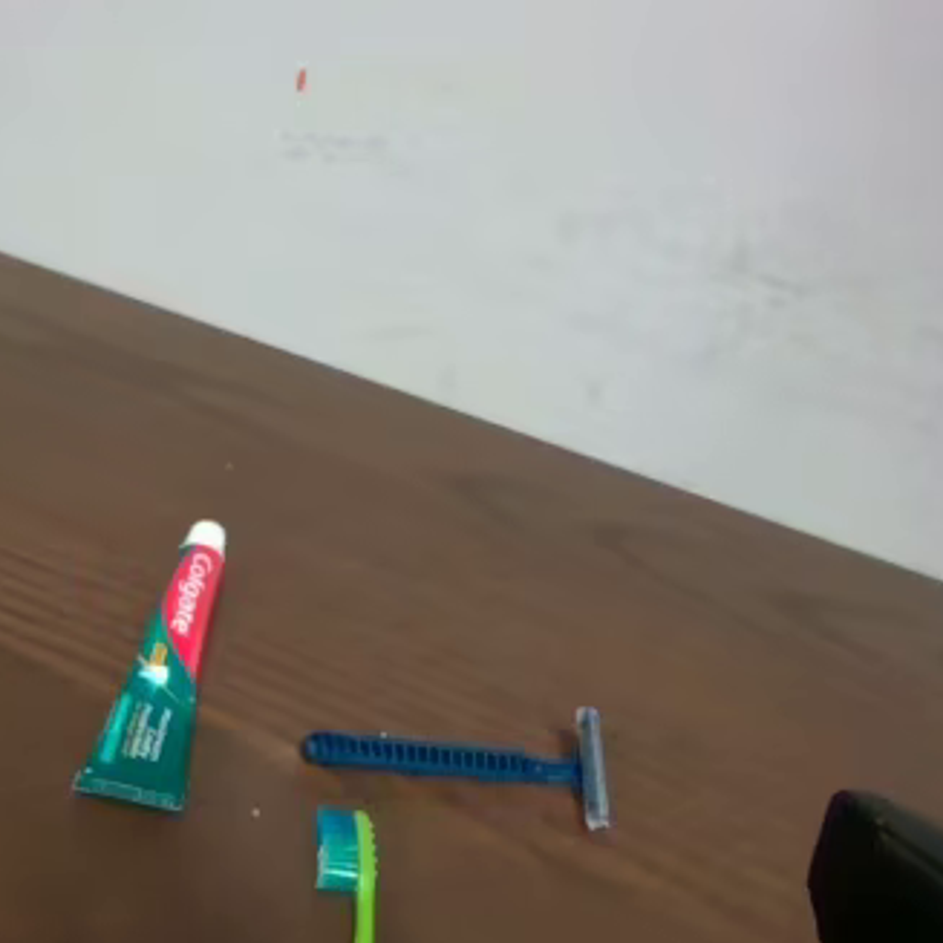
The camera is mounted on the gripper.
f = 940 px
If the photo is rotated 180 degrees, on which side of the blue ribbed handle does the toothpaste tube appear, right or left?
=> right
With only rightward moves allowed in the camera's view, which of the blue ribbed handle or the toothpaste tube should be moved to close the gap between them?
=> the toothpaste tube
